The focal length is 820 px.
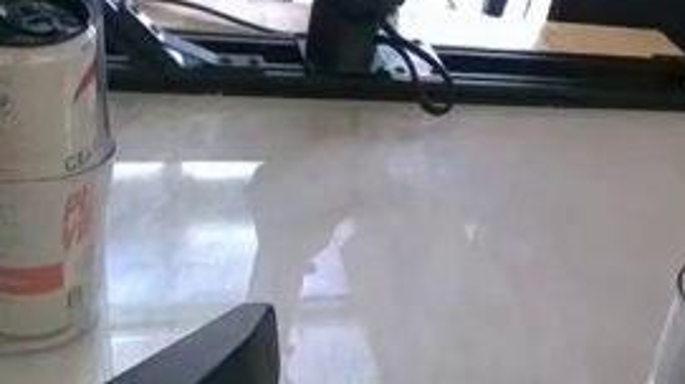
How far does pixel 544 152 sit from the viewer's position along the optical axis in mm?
637

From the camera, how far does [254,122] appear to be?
0.61 meters

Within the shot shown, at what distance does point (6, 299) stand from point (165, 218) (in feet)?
0.43

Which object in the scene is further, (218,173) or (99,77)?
(218,173)

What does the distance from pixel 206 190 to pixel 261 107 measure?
0.12 m

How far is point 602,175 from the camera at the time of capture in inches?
24.50

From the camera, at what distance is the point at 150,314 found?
437 mm

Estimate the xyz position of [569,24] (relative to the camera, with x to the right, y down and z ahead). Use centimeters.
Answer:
(24.9, -18.4, 86.9)

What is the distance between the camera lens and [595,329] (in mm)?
476

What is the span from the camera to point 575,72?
0.75 m

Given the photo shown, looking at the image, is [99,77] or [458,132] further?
[458,132]

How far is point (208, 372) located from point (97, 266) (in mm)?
339

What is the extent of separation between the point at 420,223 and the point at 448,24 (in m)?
0.32

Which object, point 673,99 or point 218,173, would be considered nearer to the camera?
point 218,173

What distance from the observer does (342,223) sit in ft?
1.72

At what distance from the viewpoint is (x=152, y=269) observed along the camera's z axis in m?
0.47

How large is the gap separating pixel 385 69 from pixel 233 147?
0.519ft

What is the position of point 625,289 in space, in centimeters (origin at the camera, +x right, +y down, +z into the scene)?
(18.4, 6.3, 51.2)

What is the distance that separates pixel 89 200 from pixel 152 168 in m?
0.17

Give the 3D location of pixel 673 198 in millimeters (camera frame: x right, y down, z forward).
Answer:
(258, 5, 610)

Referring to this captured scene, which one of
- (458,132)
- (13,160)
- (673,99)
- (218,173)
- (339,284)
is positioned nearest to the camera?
(13,160)

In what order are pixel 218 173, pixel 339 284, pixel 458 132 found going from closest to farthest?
pixel 339 284
pixel 218 173
pixel 458 132

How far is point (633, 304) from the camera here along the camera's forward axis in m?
0.50
